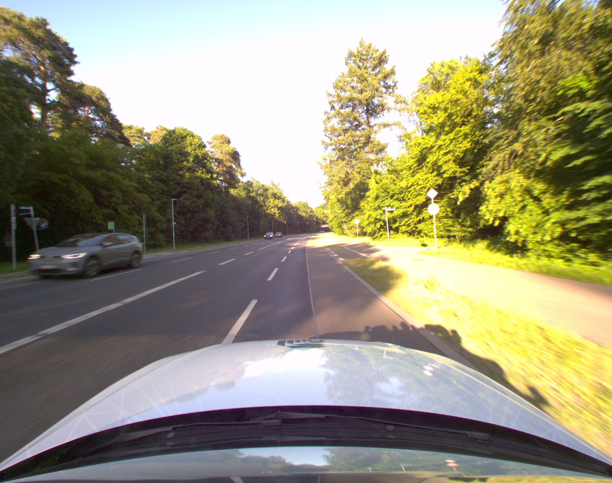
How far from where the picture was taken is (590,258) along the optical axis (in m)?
8.93

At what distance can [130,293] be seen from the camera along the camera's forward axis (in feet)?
23.9

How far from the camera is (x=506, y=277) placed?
28.3 feet

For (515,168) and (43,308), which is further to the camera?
(515,168)

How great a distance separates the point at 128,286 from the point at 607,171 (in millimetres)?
14479

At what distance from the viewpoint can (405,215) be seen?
97.4ft

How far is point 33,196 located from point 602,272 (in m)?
32.4

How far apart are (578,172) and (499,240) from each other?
198 inches

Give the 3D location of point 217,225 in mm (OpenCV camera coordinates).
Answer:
(-16419, -2941, 52577)

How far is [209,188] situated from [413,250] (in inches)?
1157

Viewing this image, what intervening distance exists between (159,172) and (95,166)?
7842 millimetres

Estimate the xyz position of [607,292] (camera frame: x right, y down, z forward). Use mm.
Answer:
(6378, 1068, 6410)

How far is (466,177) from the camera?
2571cm

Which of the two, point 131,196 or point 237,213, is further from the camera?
point 237,213

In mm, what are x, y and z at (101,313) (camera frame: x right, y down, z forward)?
(-3975, 1373, 5539)

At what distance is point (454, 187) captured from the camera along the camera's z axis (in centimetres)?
2701

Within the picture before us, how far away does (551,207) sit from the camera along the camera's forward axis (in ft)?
34.5

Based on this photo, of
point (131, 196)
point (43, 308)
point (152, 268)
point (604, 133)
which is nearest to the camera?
point (43, 308)

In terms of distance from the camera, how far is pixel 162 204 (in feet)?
114

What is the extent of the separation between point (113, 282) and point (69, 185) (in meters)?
17.3

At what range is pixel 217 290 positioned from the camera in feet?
25.1

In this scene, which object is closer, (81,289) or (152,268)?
(81,289)

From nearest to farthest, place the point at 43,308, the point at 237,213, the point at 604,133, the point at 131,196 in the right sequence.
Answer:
the point at 43,308 → the point at 604,133 → the point at 131,196 → the point at 237,213
